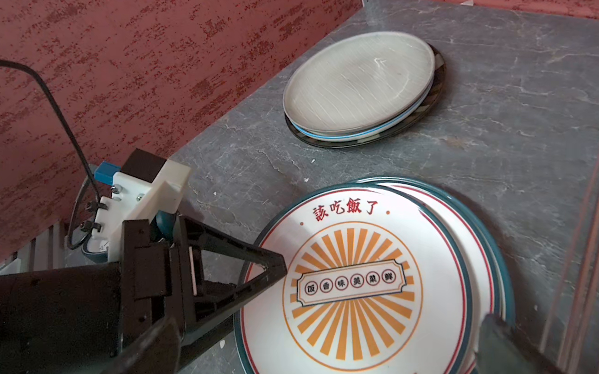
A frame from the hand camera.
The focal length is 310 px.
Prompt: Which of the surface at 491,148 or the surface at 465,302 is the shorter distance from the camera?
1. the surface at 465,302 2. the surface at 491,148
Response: 1. the surface at 465,302

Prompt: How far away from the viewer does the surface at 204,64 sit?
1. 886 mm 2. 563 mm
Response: 2. 563 mm

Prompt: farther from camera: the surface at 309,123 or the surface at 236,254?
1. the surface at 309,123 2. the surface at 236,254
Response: 1. the surface at 309,123

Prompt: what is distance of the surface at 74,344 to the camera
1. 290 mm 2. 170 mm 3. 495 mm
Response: 2. 170 mm

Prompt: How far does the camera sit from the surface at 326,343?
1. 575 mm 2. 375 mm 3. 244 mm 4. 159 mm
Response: 3. 244 mm

